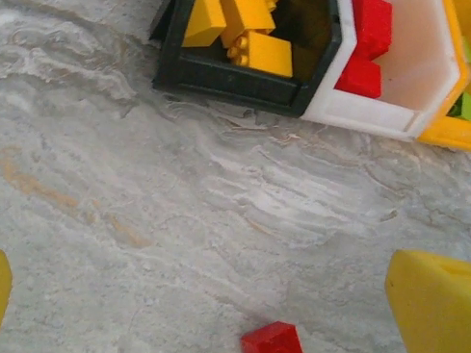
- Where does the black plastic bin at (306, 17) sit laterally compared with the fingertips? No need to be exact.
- Right 85mm.
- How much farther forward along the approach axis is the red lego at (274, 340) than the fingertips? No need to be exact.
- 88mm.
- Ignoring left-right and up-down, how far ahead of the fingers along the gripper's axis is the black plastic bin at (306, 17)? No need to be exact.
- 236mm.
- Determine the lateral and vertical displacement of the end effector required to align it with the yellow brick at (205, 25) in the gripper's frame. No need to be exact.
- Right 6mm and up 20mm.
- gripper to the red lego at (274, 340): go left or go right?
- Right.
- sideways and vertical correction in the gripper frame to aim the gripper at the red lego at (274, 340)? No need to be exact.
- Right 50mm and down 152mm.
